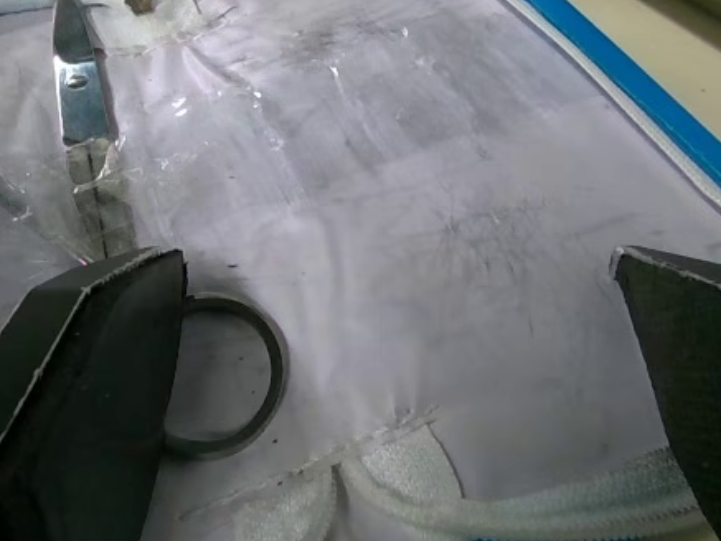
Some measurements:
The scene depth at the spot at pixel (568, 426) is 10 cm.
The image puts the spot at pixel (357, 241) at a depth of 11 cm.
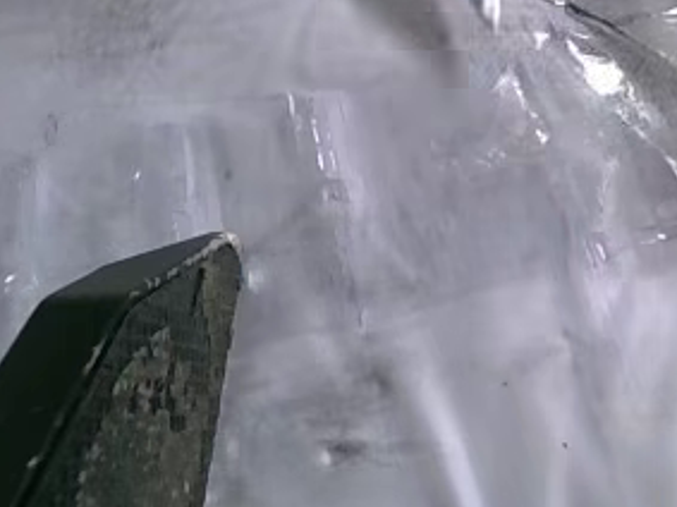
The scene depth at the spot at pixel (477, 94) is 12 cm.
The image puts the spot at pixel (65, 245) at a depth of 12 cm.
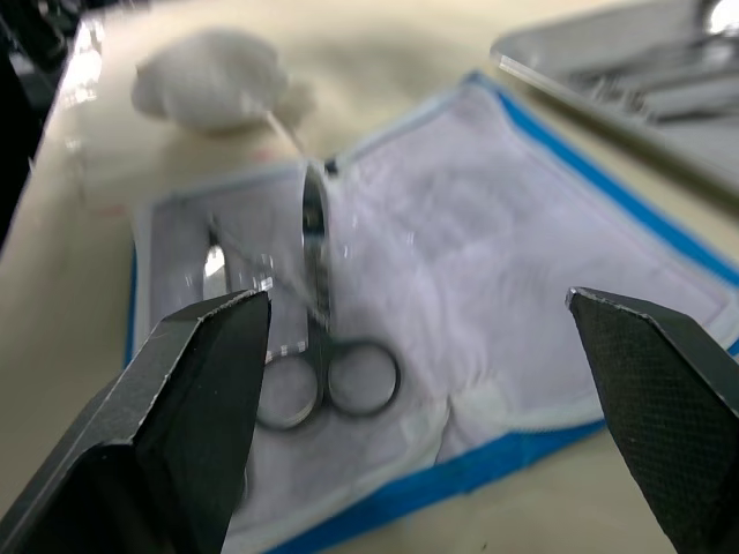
The scene depth at the spot at pixel (274, 281) is 18 cm.
The image puts the spot at pixel (449, 308) at a depth of 16 cm.
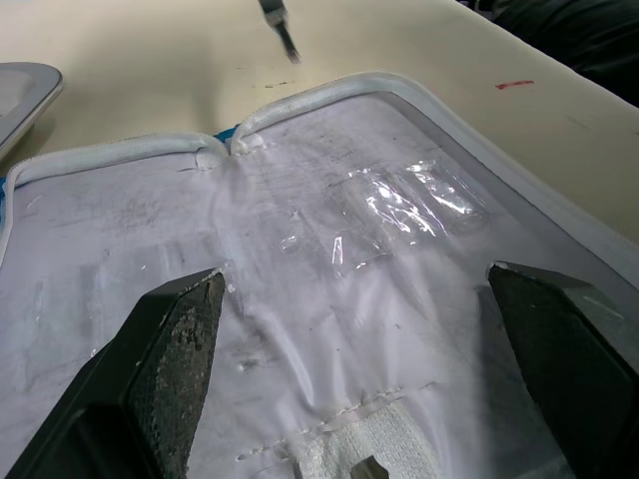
The scene depth at the spot at pixel (430, 399) is 9 cm.
The image puts the spot at pixel (197, 155) at a depth of 15 cm.
